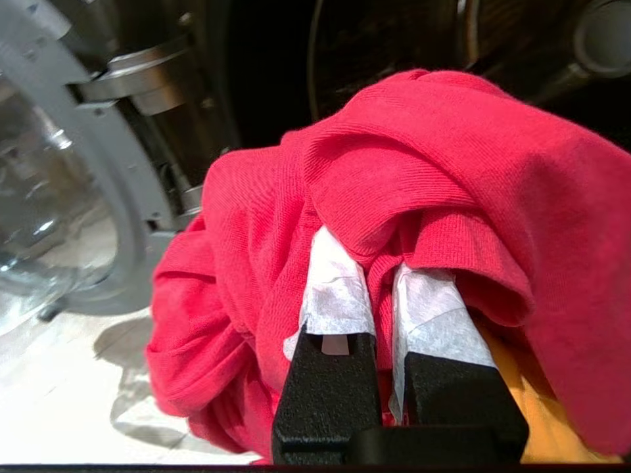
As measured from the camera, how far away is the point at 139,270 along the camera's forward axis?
0.538 m

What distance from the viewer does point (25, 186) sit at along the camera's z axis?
447 mm

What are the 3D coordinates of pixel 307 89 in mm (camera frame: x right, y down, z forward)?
(-8, -167, 479)

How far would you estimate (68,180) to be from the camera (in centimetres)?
44.2

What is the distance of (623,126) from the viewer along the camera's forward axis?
24.28 inches

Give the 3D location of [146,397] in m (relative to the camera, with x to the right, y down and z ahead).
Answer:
(-0.355, 0.338, 0.904)

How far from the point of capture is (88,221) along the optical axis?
0.477m

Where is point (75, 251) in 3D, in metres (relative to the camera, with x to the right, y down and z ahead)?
(-0.278, 0.018, 0.503)

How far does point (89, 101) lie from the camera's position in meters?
0.382

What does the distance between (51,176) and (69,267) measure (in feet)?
0.426

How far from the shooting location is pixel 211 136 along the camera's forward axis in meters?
0.437

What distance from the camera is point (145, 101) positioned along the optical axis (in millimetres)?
399

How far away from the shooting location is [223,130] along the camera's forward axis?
423 millimetres

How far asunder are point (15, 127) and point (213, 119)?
0.183 m
